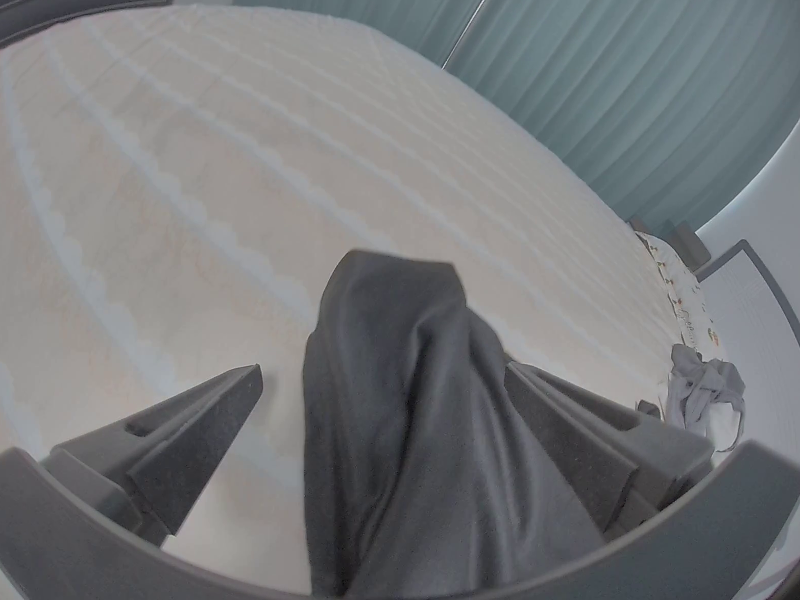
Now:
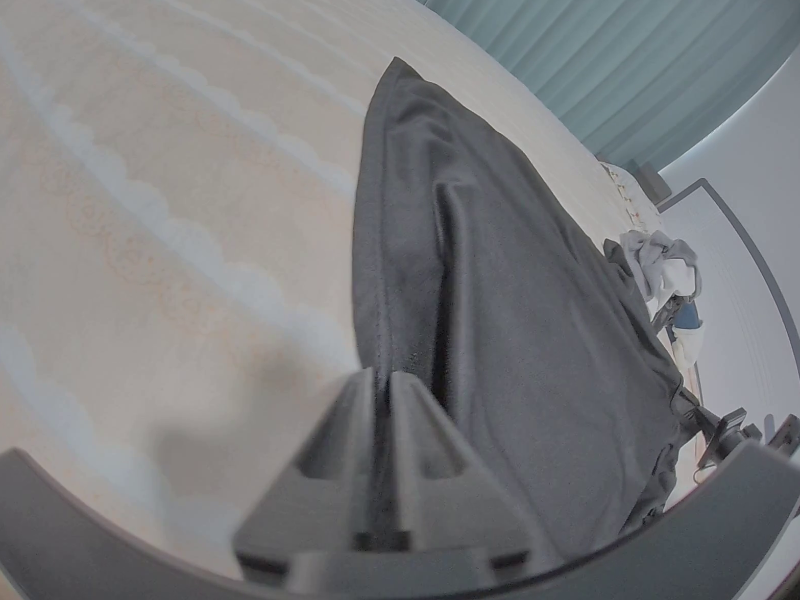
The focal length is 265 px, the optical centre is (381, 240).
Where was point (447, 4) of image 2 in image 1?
[468, 63]
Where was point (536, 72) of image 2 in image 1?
[566, 133]
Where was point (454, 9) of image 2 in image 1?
[475, 68]
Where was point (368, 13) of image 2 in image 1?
[369, 123]
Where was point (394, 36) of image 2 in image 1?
[403, 171]
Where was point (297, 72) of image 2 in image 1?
hidden
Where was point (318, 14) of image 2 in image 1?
[276, 173]
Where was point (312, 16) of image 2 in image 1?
[262, 185]
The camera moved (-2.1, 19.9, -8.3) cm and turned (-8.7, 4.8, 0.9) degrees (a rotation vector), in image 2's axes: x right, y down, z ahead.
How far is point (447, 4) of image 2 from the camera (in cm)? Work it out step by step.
Same point in image 1: (468, 63)
Lens distortion: too large to triangulate
Estimated depth: about 110.2 cm
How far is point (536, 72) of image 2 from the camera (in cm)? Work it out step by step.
Same point in image 1: (566, 133)
Lens distortion: too large to triangulate
Estimated depth: about 116.5 cm
